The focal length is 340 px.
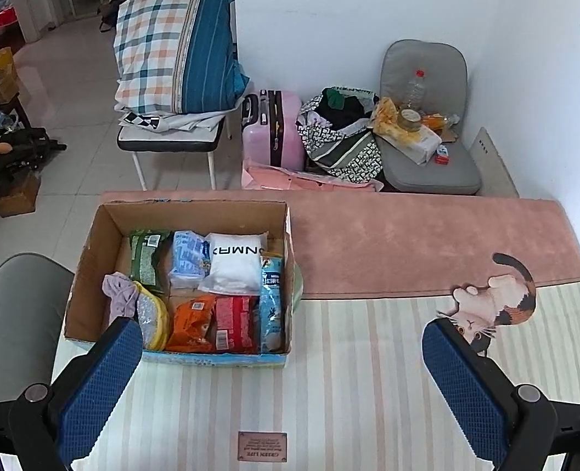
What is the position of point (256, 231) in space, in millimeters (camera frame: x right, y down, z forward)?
(-60, -8, 610)

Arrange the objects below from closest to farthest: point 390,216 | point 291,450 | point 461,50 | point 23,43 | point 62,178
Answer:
1. point 291,450
2. point 390,216
3. point 461,50
4. point 62,178
5. point 23,43

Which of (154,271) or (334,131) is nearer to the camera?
(154,271)

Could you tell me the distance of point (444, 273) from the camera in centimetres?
61.8

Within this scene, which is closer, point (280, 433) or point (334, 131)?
point (280, 433)

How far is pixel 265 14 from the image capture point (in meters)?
1.041

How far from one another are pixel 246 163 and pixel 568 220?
1.107m

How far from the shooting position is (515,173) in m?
0.963

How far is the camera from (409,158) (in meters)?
1.197

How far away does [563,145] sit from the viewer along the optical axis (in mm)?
704

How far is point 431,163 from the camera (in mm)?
1189

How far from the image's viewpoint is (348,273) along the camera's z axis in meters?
0.613

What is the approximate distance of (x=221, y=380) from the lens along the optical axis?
497 millimetres

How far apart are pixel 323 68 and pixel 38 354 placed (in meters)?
1.321

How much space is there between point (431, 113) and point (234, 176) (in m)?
0.977

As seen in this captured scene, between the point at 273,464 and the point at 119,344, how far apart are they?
0.461m

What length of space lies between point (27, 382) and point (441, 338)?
0.667 metres

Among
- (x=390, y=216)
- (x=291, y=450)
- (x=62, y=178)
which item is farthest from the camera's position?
(x=62, y=178)

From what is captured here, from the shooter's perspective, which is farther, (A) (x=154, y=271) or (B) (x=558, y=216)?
(B) (x=558, y=216)

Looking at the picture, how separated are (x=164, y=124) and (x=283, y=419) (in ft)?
3.595

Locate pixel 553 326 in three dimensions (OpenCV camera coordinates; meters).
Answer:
(0.576, 0.205, 0.551)

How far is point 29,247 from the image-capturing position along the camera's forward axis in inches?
53.34

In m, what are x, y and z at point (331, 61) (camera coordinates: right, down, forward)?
(0.170, -0.686, 1.206)
